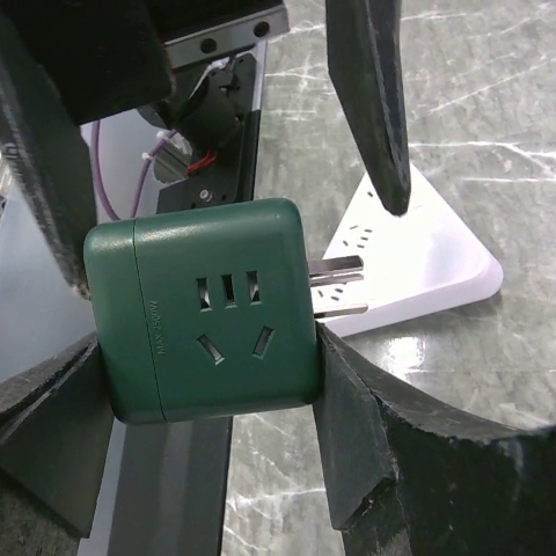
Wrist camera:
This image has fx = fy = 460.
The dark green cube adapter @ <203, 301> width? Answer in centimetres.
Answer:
Approx. 5.5 cm.
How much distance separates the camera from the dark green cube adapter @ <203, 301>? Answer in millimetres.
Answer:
Approx. 116 mm.
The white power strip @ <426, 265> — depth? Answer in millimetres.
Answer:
Approx. 286 mm.
